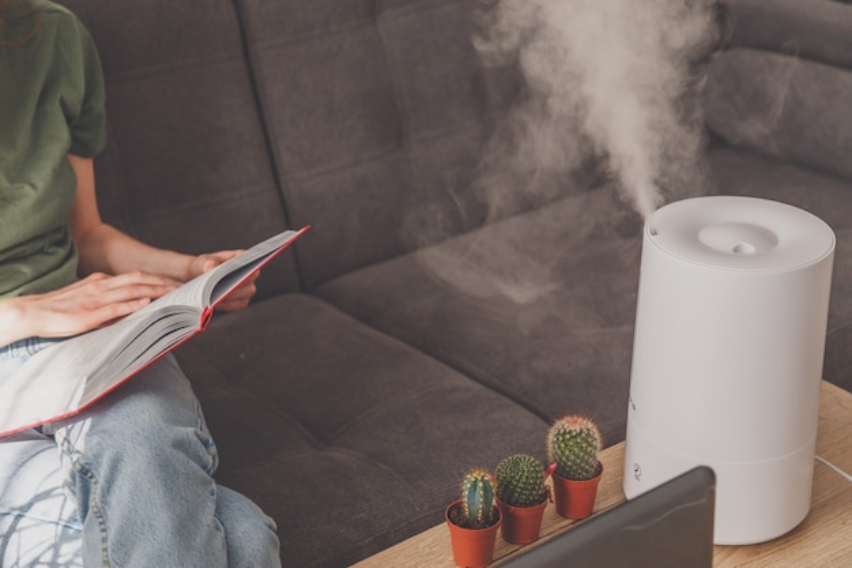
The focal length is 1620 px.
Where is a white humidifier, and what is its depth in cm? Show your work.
Pixel: (730, 357)
Endpoints: (730, 542), (732, 196)
Apparent size = √((732 - 730)² + (542 - 196)²) = 346 px
True size ≈ 33.1 cm
Depth = focal length × true size / apparent size = 1620 × 33.1 / 346 = 155.0 cm
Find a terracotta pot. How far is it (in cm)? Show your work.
Pixel: (576, 495)
Endpoints: (557, 507), (602, 476)
Apparent size = √((602 - 557)² + (507 - 476)²) = 55 px
True size ≈ 5.6 cm
Depth = focal length × true size / apparent size = 1620 × 5.6 / 55 = 164.9 cm
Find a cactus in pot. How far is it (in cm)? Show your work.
Pixel: (575, 465)
Endpoints: (573, 414), (576, 518)
Apparent size = √((576 - 573)² + (518 - 414)²) = 104 px
True size ≈ 10.5 cm
Depth = focal length × true size / apparent size = 1620 × 10.5 / 104 = 163.6 cm
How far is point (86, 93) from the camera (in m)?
2.024
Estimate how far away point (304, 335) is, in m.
2.267
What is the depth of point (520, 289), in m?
2.397
